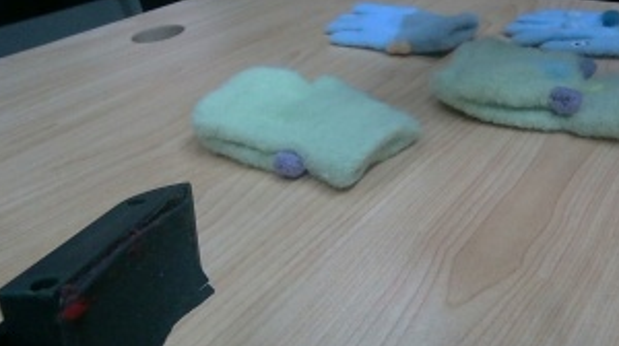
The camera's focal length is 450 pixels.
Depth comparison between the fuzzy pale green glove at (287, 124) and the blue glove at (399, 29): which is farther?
the blue glove
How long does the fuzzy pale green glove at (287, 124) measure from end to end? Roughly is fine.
about 11 cm
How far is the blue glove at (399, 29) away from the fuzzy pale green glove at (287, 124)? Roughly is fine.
about 17 cm
